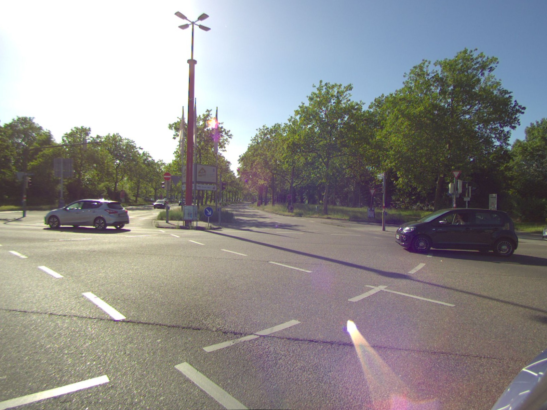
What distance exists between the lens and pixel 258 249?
10.6 m

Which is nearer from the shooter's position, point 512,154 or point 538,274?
point 538,274

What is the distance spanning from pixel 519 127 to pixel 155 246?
125 feet

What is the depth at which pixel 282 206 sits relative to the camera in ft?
192

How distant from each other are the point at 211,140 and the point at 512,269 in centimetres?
3442

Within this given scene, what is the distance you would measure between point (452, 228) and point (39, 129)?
75785 millimetres

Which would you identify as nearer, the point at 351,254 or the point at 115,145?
the point at 351,254

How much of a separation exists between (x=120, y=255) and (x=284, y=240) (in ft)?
21.1

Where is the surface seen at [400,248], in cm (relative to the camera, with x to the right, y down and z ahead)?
(431, 141, 1171)

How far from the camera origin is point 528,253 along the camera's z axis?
1118 centimetres

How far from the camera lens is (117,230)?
16.5 m

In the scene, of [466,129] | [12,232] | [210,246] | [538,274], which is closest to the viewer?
[538,274]

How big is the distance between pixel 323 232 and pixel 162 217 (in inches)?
582

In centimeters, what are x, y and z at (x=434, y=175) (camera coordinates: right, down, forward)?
(1667, -298, 3587)

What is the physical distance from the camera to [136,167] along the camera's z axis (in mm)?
65429

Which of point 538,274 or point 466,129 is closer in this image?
point 538,274

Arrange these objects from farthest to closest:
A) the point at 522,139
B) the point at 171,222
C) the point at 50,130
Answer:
the point at 522,139 → the point at 50,130 → the point at 171,222

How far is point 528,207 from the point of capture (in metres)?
29.5

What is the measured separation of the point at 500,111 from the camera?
33.7 meters

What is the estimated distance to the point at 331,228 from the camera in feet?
68.9

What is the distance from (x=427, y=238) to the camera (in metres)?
11.1

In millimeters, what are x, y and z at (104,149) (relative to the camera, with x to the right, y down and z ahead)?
(-26222, -8290, 51544)

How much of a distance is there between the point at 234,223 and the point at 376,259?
49.9 ft
